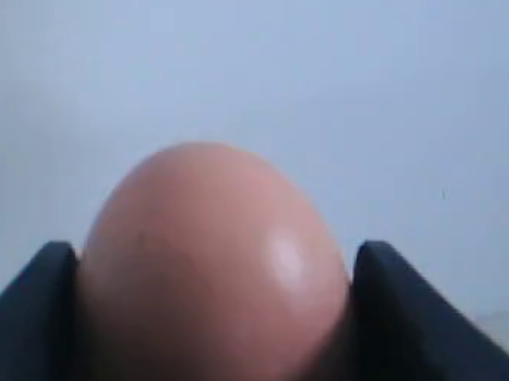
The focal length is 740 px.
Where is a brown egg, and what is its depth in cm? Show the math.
Pixel: (214, 282)
Endpoints: (77, 316), (350, 316)
Span in the image = 350 - 77 = 273 px
Real span ≈ 3.8 cm
Distance = focal length · real span / span in the image = 740 · 3.8 / 273 = 10.3 cm
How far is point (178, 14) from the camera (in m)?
0.54
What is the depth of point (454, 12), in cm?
50.6
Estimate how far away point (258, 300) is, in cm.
9.6
